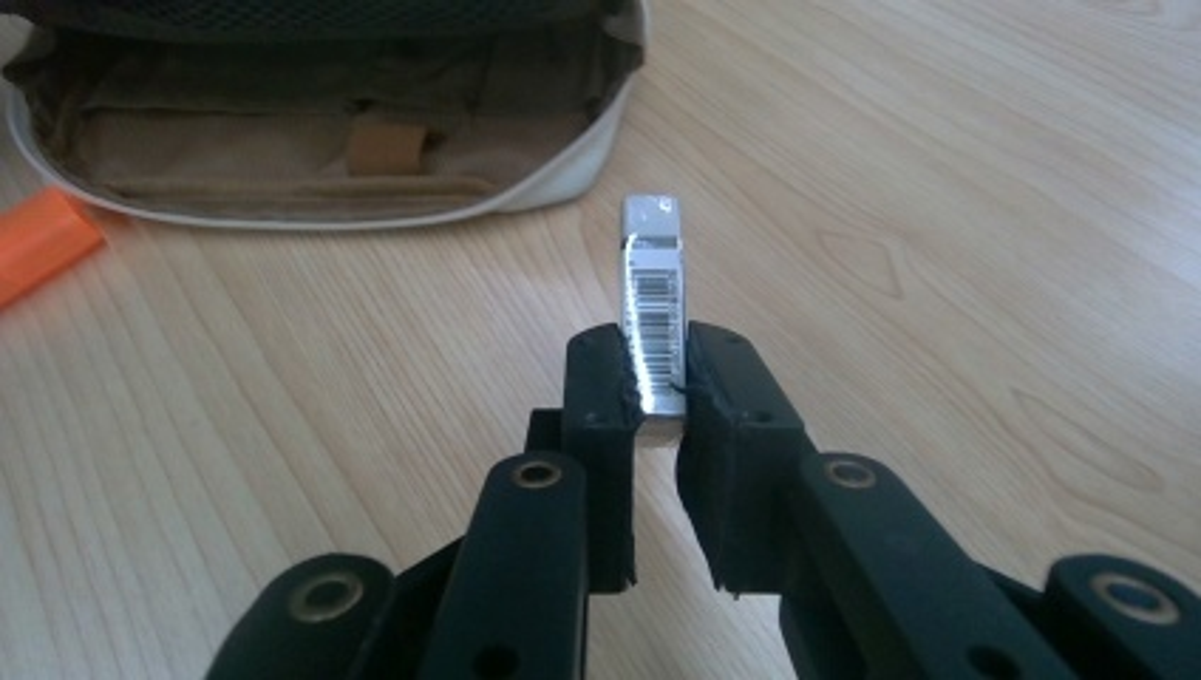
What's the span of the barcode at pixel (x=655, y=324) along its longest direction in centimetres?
1.9cm
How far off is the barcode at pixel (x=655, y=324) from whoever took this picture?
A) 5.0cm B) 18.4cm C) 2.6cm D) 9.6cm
D) 9.6cm
